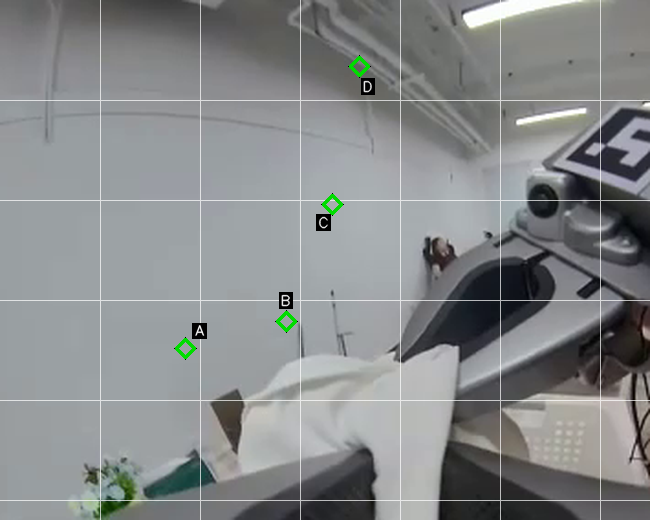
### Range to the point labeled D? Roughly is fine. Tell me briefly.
The point labeled D sits about 2.7 meters away.

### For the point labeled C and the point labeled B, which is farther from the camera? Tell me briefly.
The point labeled C, I'd say.

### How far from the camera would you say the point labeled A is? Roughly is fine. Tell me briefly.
It's roughly 1.4 meters from the lens.

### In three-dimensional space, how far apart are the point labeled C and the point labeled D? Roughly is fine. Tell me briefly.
1.7 meters

